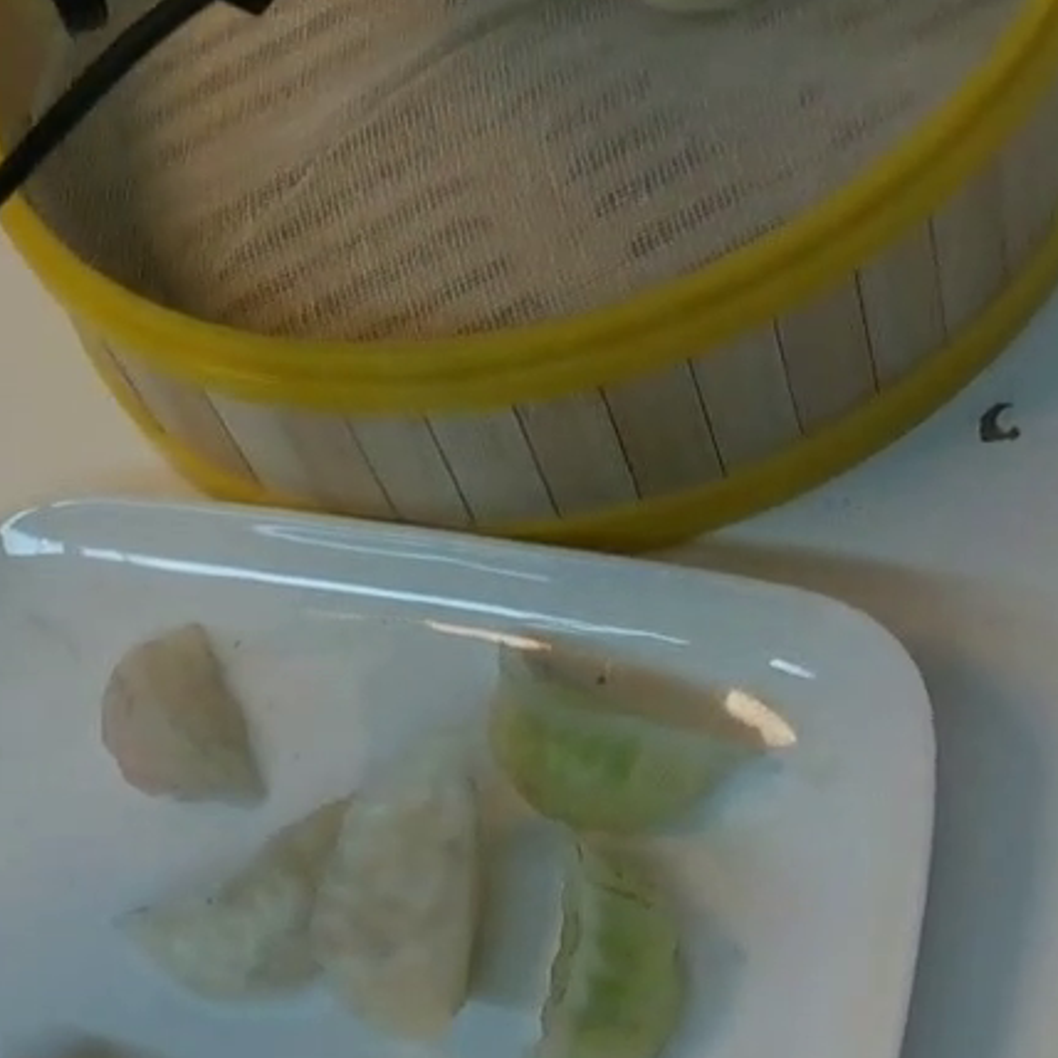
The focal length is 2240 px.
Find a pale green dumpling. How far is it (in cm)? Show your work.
Position in the image: (616, 990)
Edge pixels: (552, 970), (686, 1005)
Apparent span = sqrt((686 - 552)**2 + (1005 - 970)**2) = 138 px
Actual span ~ 2.7 cm
Distance from the camera = focal length * actual span / apparent span = 2240 * 2.7 / 138 = 43.8 cm
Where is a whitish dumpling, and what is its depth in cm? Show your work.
Position in the image: (176, 725)
Edge pixels: (113, 759), (238, 704)
Apparent span = sqrt((238 - 113)**2 + (759 - 704)**2) = 137 px
Actual span ~ 3.0 cm
Distance from the camera = focal length * actual span / apparent span = 2240 * 3.0 / 137 = 49.1 cm
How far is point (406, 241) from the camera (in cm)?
51.8
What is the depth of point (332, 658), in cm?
49.7
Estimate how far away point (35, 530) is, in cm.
52.5
